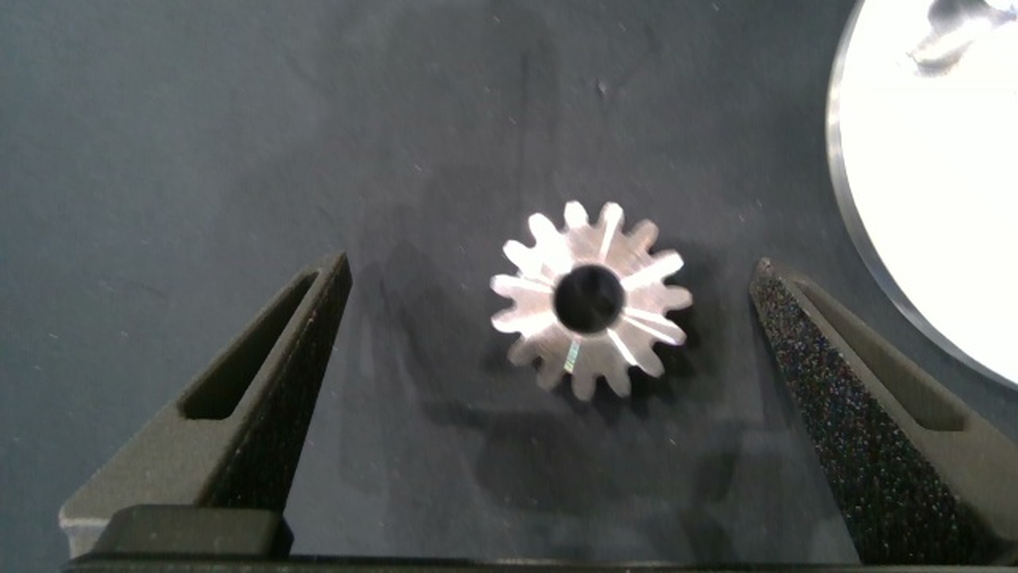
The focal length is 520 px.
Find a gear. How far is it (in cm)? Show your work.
Position in the image: (592, 296)
Endpoints: (514, 301), (691, 301)
Apparent size = 691 - 514 = 177 px
Real size: about 3.7 cm
Distance from the camera = focal length * real size / apparent size = 520 * 3.7 / 177 = 10.9 cm
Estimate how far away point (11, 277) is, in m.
0.15
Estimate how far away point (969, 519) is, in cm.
6.4
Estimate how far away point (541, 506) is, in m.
0.13
